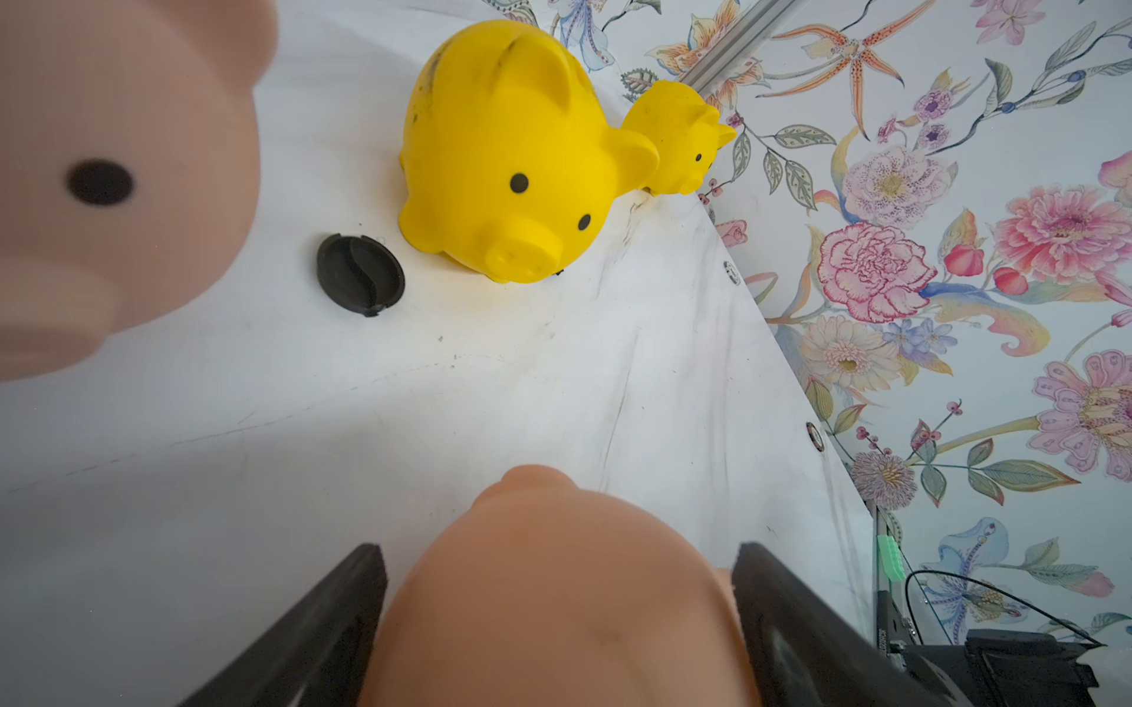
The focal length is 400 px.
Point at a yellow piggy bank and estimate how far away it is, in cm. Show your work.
Location: (670, 116)
Edge pixels: (632, 108), (707, 170)
Apparent size = sqrt((707 - 632)**2 + (170 - 108)**2) = 97 px
Real size ~ 10.7 cm
Depth = focal length * real size / apparent size = 400 * 10.7 / 97 = 44.1 cm
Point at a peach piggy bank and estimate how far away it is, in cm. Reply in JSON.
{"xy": [603, 637], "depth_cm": 7.3}
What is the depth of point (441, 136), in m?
0.157
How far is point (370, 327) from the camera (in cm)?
16.8
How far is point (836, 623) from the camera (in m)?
0.070
